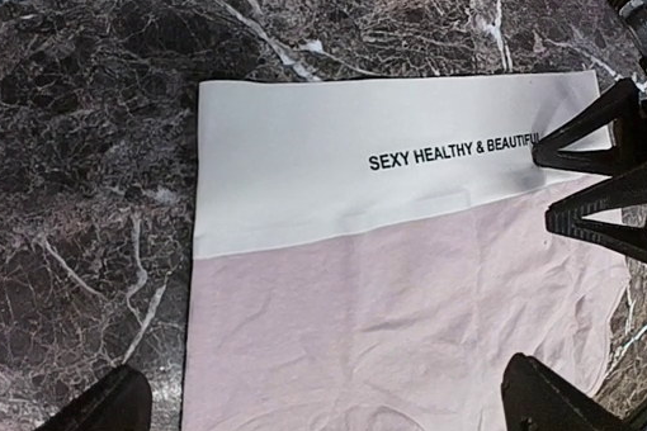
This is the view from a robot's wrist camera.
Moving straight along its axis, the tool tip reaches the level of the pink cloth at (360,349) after 9.1 cm.
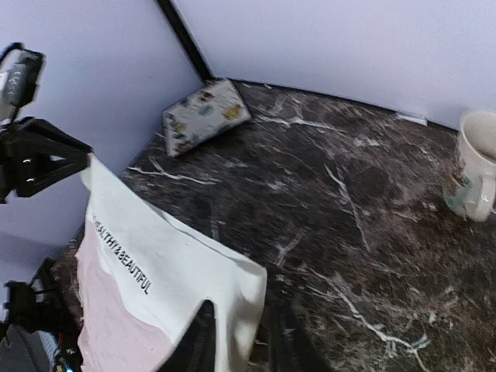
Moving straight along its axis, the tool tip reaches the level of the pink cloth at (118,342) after 15.3 cm.
